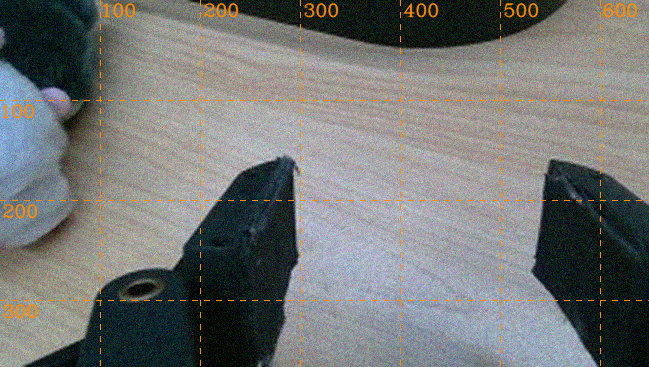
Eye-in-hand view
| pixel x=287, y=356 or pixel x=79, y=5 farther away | Pixel x=79, y=5 |
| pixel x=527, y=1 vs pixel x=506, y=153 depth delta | 2.9 cm |
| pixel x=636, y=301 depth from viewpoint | 6.6 cm |
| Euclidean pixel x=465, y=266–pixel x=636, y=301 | 7.0 cm |
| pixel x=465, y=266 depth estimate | 13.6 cm |
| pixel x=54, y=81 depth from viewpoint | 17.1 cm |
